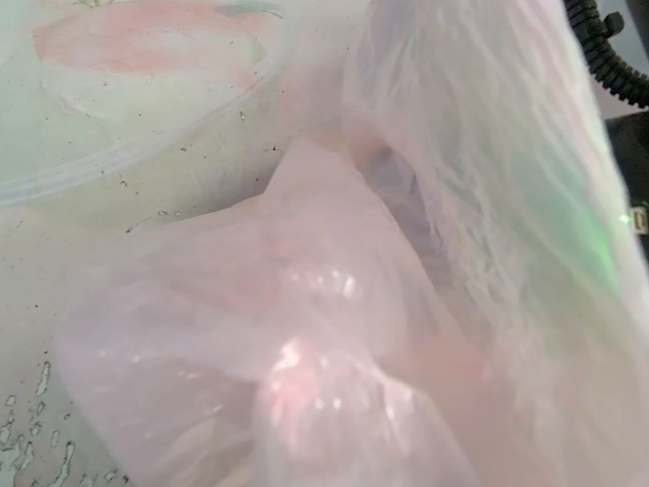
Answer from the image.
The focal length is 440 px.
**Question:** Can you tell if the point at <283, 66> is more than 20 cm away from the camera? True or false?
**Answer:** True

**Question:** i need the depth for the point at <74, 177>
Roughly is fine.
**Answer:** Around 34 cm

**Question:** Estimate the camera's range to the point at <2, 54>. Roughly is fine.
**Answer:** Around 38 cm

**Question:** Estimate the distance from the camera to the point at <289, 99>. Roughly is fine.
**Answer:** Around 37 cm

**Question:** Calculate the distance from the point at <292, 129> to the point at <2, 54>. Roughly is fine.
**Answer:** Around 21 cm

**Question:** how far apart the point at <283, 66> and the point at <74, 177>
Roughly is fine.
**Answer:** Around 16 cm

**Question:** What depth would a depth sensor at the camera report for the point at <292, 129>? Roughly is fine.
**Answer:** Around 35 cm

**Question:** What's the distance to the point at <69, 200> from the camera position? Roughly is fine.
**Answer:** Around 34 cm

